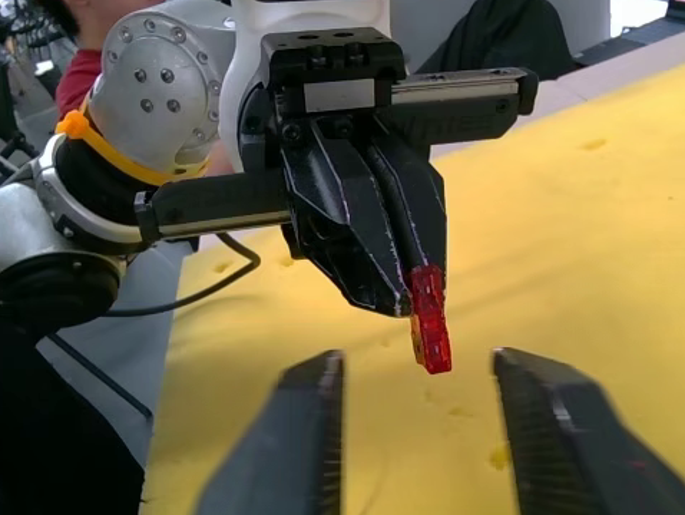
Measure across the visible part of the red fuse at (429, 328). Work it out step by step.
Actual size ≈ 1.9 cm
Edges: (423, 266), (434, 373)
Size in the image = √((434 - 423)² + (373 - 266)²) = 108 px
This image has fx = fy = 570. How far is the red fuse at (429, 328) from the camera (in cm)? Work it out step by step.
Distance from the camera = focal length × actual size / size in the image = 570 × 1.9 / 108 = 10.0 cm
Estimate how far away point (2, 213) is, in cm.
27.8
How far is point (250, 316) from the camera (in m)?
0.379
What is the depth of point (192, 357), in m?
0.367
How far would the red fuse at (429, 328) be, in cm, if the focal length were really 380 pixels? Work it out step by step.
Distance from the camera = focal length × actual size / size in the image = 380 × 1.9 / 108 = 6.7 cm
